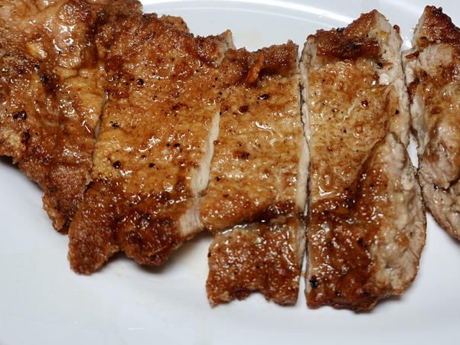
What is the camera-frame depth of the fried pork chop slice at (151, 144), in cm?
21.4
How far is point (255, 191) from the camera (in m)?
0.19
